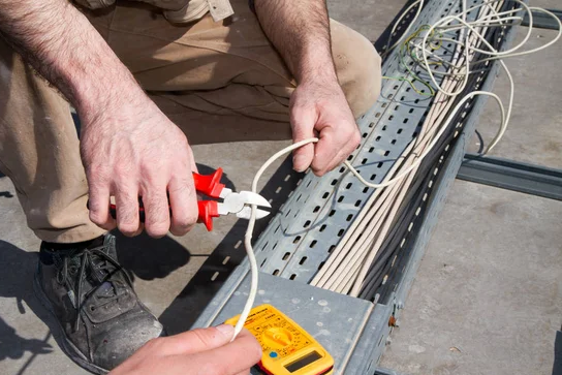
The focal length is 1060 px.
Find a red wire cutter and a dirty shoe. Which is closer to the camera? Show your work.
Red wire cutter: pixel (213, 205), depth ≈ 113.0 cm
Dirty shoe: pixel (94, 305), depth ≈ 144.0 cm
Compare the depths: 113.0 < 144.0
Closer to the camera: red wire cutter
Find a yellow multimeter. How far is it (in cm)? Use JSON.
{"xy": [286, 350], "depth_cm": 115.0}
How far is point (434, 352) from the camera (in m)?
1.43
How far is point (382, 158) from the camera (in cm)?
159.3
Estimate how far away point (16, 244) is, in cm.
165.5
